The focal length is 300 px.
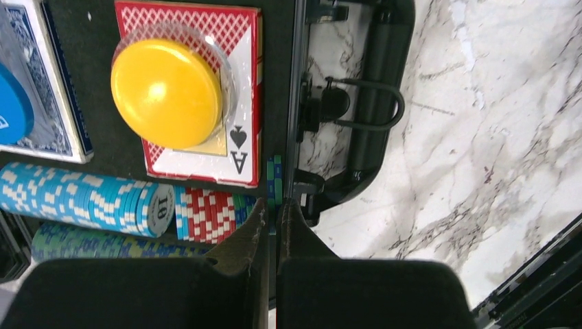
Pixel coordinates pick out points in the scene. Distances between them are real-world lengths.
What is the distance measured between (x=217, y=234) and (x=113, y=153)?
8.0cm

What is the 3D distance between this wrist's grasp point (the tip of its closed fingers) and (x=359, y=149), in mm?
70

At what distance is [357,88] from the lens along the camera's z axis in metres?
0.175

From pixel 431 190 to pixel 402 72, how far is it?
9.7cm

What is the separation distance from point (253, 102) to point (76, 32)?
0.095 m

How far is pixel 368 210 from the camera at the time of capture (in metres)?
0.238

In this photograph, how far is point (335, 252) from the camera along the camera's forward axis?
264 mm

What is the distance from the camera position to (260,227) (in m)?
0.103

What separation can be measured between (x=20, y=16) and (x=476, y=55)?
24.0cm

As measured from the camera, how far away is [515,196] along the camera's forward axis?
0.704 feet

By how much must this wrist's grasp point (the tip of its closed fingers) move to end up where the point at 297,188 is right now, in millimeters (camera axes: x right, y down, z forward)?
(9, -7, 26)

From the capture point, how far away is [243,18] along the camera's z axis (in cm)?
12.6

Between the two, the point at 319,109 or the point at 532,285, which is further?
the point at 532,285

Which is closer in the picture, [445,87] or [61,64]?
[61,64]

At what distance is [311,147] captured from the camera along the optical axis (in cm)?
21.7

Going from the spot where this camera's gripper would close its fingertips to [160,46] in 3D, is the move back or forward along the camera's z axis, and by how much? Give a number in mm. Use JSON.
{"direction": "back", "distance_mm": 27}

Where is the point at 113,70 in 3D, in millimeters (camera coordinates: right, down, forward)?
(-78, -42, 127)

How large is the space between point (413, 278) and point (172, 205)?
19.4 cm

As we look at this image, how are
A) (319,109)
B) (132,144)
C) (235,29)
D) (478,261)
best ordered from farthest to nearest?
(478,261) → (132,144) → (319,109) → (235,29)

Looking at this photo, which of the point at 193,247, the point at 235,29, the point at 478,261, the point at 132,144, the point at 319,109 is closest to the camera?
the point at 235,29

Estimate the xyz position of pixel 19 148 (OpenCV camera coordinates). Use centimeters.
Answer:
(-16.7, -1.2, 17.9)

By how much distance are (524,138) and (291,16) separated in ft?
0.564

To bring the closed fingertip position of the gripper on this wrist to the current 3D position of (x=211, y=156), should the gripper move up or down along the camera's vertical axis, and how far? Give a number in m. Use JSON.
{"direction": "up", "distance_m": 0.025}

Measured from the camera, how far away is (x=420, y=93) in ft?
0.620

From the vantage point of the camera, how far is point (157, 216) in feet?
0.623

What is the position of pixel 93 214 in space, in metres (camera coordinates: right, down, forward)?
(-0.125, 0.029, 0.183)

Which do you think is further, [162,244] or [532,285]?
[532,285]
